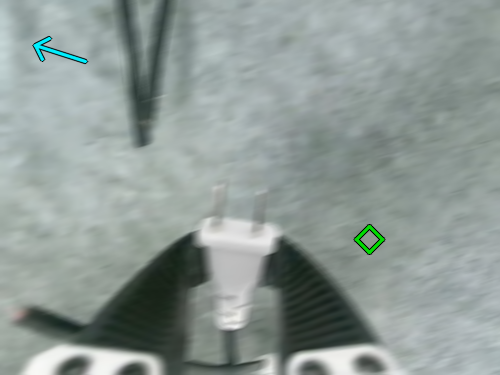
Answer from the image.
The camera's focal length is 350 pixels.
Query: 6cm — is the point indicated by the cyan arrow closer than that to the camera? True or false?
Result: false
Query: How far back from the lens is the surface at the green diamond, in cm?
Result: 19cm
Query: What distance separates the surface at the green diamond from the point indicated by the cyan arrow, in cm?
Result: 18cm
